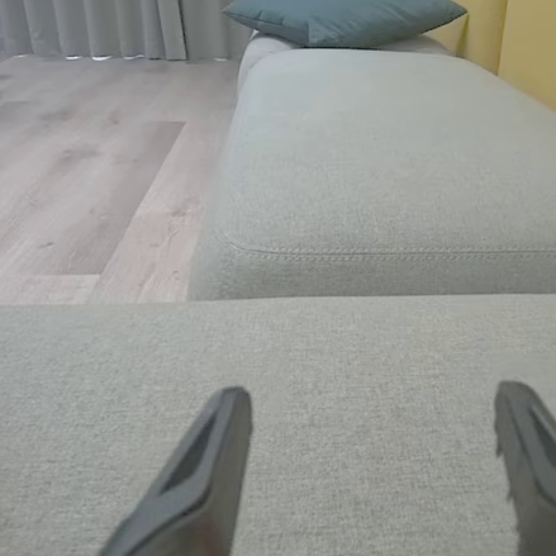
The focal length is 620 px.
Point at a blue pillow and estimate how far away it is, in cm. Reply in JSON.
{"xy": [343, 5], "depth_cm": 152.2}
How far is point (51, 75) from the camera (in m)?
2.88
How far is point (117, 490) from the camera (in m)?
0.25
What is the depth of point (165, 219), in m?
1.46
